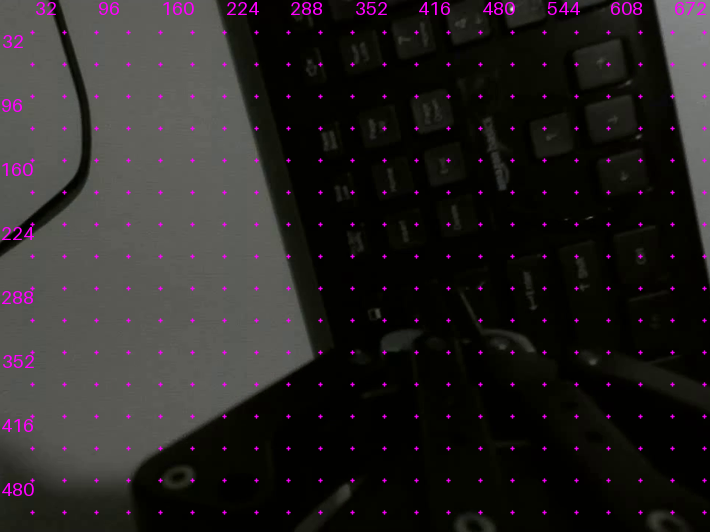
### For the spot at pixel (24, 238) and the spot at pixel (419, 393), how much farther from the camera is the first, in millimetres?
139 millimeters

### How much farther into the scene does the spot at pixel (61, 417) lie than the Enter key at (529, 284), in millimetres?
51 millimeters

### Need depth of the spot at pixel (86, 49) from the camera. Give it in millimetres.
224 millimeters

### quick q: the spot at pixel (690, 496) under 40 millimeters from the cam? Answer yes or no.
No

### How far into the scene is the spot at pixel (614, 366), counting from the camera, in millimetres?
118 millimeters

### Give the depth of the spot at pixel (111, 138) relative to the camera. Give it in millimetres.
228 millimeters

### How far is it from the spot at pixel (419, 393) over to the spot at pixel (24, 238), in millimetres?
216 millimeters

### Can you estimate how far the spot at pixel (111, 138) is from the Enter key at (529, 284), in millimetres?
180 millimeters

